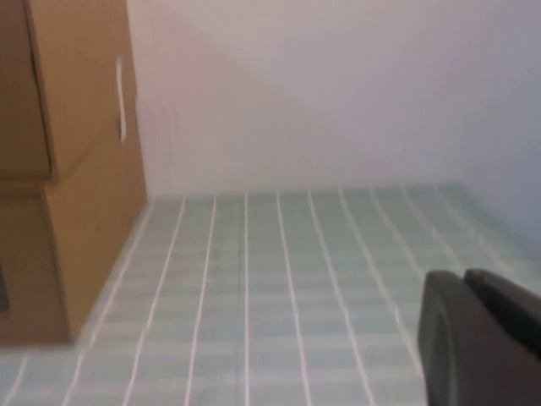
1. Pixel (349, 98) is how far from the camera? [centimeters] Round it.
About 67 cm.
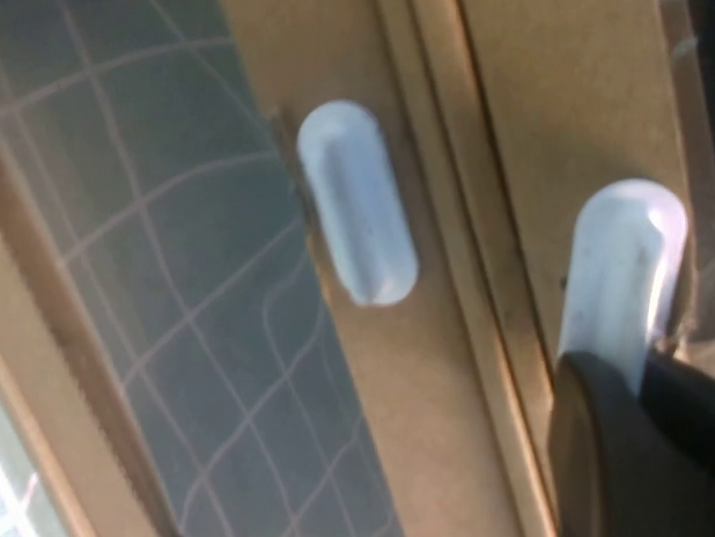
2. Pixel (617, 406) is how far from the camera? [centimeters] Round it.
About 9 cm.
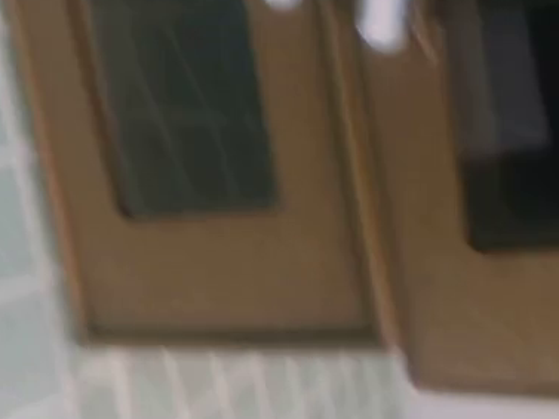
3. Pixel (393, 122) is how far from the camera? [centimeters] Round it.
About 29 cm.
